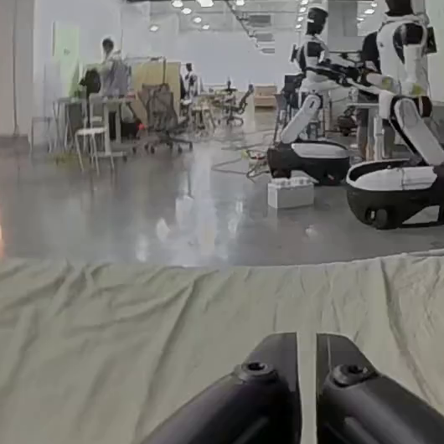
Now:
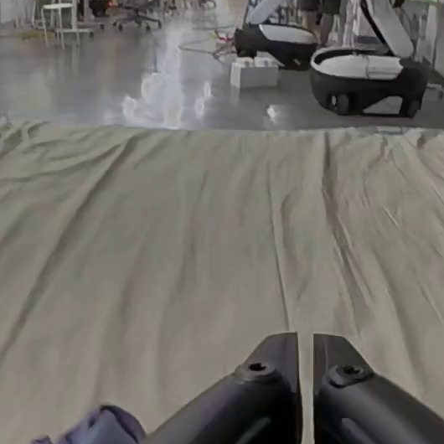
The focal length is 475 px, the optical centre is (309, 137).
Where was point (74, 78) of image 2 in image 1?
[109, 203]
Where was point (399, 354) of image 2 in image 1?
out of view
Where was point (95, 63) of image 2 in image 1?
[130, 187]
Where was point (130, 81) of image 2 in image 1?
[164, 206]
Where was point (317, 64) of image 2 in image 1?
[352, 180]
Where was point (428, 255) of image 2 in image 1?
out of view
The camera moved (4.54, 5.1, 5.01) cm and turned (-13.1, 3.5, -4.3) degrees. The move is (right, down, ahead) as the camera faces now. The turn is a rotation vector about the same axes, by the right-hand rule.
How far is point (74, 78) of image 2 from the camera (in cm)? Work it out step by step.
In image 1: (109, 203)
Lens distortion: too large to triangulate
Depth by eye ~ 353.6 cm
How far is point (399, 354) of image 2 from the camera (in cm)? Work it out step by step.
In image 1: out of view, so can't triangulate
Depth by eye ~ 39.4 cm
